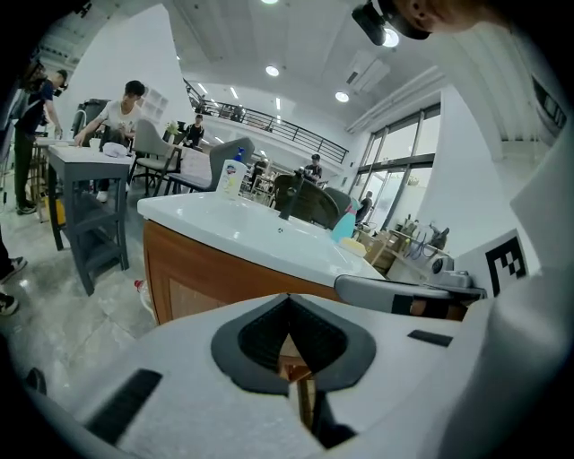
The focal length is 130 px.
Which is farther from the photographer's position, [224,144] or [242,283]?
[224,144]

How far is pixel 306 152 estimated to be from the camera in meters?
5.227

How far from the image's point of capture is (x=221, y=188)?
47.0 centimetres

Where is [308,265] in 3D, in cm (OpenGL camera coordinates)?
(3.8, -6.7, -22.7)

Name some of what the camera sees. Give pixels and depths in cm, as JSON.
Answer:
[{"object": "cabinet door", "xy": [188, 299], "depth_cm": 24.6}]

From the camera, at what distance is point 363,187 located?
4.227 metres

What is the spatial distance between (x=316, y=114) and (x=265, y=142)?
2.556 metres

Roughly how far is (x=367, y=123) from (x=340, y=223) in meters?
5.970

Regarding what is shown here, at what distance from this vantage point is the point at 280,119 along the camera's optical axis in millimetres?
4923

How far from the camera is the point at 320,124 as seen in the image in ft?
16.121

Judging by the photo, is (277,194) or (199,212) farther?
(277,194)

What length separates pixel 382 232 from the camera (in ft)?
7.256

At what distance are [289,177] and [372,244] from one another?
1.909 meters

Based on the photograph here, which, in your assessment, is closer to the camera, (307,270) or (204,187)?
(307,270)

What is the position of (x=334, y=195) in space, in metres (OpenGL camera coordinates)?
(0.513, 0.333, -1.388)

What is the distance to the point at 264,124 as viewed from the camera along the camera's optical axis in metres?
5.023

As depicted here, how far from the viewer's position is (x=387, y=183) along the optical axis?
329.0cm

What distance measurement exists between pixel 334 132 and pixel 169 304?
6.836m
